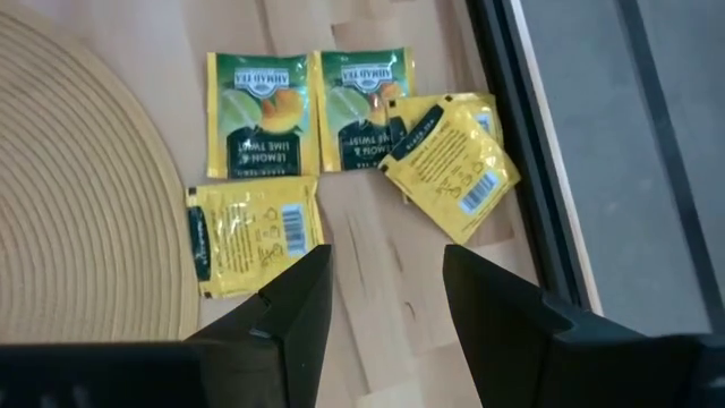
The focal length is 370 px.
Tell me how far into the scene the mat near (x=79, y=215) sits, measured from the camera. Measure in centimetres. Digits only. 20.2
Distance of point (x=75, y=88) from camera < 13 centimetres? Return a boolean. false
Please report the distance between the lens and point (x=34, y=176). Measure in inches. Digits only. 7.9
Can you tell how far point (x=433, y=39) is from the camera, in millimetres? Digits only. 245
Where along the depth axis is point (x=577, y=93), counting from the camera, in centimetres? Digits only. 104.2
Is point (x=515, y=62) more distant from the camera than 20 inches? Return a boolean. false
